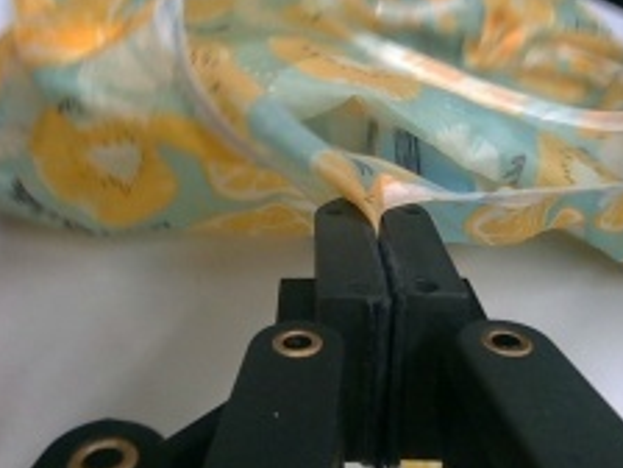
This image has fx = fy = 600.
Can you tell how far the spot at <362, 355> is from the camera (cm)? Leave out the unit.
8.1

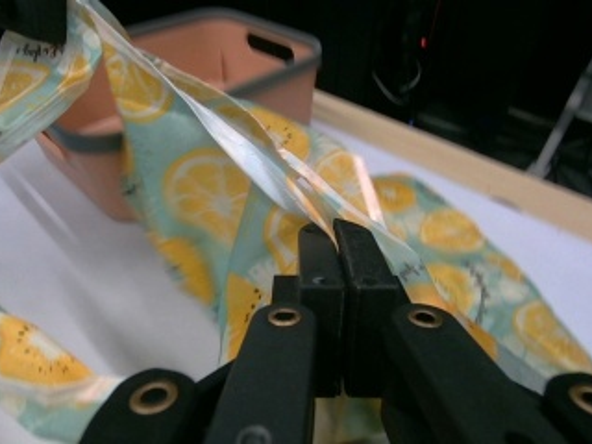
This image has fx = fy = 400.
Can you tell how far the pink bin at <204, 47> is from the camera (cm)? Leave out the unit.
51.0

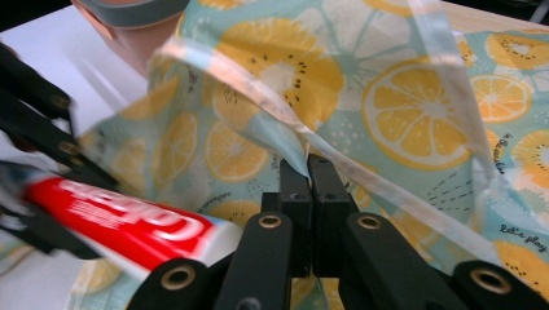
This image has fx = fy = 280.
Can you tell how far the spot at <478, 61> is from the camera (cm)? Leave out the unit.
23.2

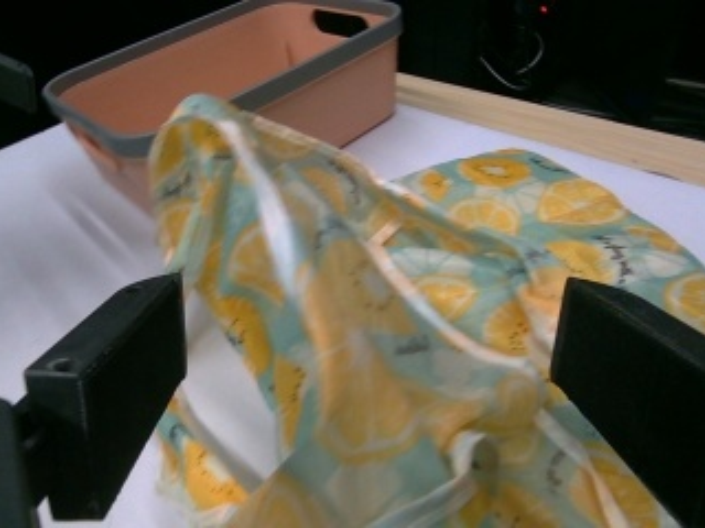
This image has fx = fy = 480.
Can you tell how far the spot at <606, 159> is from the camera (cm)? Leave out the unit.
37.5

